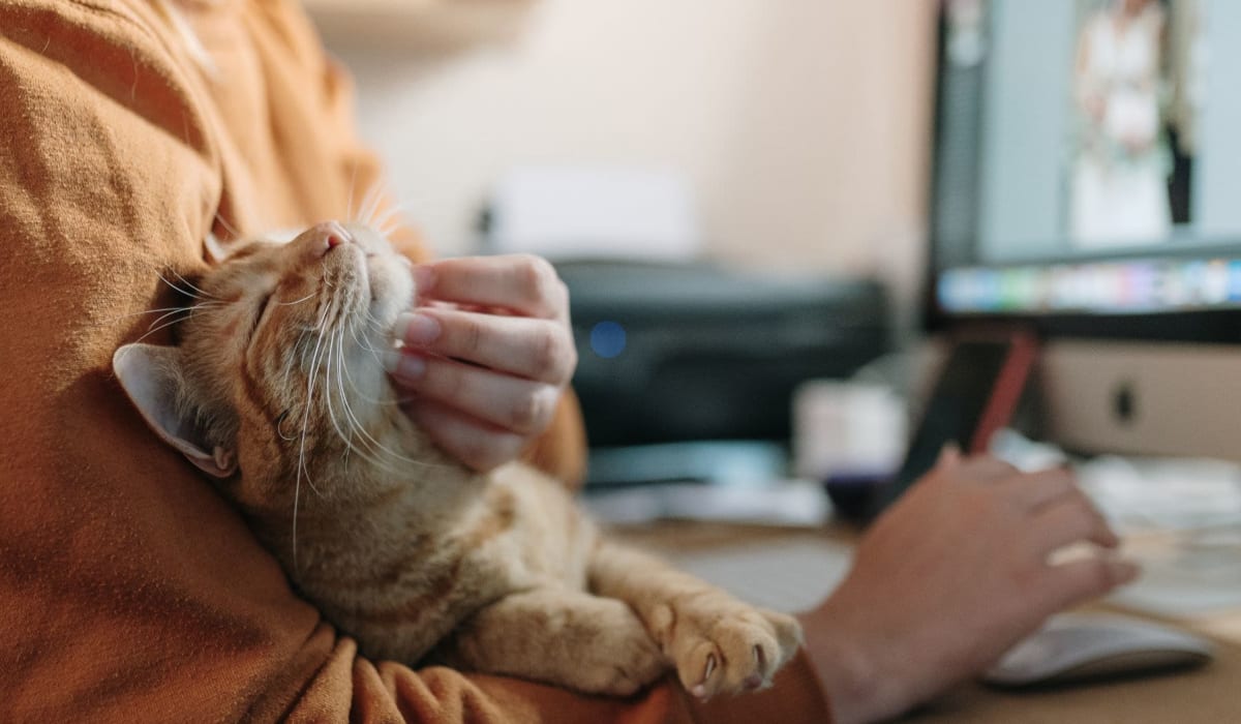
How far is the black printer from me, looking through this camera, in inches?
Answer:
46.5 inches.
The white computer mouse — depth, in inches?
Answer:
22.7 inches.
